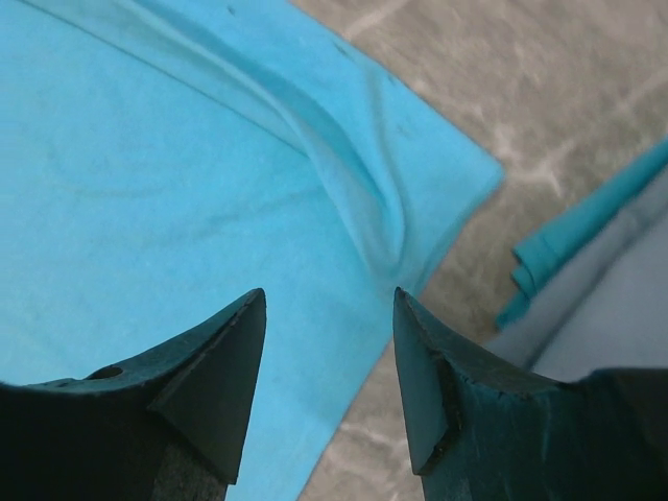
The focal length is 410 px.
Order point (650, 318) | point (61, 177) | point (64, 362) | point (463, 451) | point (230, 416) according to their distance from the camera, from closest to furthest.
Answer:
point (463, 451) → point (230, 416) → point (650, 318) → point (61, 177) → point (64, 362)

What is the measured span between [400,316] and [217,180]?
0.464 feet

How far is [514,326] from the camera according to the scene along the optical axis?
198mm

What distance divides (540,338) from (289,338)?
136mm

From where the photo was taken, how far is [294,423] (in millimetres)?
257

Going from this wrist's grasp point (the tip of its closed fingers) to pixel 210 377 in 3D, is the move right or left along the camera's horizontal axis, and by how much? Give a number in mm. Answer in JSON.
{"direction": "left", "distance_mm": 23}

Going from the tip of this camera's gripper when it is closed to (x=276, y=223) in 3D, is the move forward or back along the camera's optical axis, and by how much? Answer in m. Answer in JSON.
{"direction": "forward", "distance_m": 0.081}

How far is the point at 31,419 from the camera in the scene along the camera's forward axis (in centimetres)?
4.3

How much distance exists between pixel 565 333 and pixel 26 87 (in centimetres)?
29.0

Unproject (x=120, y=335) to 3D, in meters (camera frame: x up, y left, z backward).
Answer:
(-0.051, 0.130, -0.240)

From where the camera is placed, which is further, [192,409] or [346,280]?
[346,280]

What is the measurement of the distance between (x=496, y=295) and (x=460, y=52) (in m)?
0.140

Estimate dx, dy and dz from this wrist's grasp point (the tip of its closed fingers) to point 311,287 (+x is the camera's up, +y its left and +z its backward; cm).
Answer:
(-0.4, 1.2, -9.0)

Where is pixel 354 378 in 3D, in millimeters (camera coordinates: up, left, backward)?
(-80, -7, -253)

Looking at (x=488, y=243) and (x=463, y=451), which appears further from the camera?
(x=488, y=243)

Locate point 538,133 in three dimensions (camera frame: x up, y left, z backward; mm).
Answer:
(65, -110, -229)

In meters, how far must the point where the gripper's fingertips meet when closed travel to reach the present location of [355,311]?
0.097

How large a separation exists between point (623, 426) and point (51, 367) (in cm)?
29.2

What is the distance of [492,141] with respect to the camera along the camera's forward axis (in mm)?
229

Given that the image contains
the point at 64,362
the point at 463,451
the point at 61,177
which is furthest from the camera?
the point at 64,362

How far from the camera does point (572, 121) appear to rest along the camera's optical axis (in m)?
0.229

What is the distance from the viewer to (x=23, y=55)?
207mm

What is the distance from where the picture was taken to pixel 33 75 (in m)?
0.209

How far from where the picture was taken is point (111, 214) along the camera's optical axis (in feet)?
0.738

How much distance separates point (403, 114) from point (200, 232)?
129 millimetres

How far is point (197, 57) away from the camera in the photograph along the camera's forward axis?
0.694 ft

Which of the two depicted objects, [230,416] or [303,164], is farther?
[303,164]
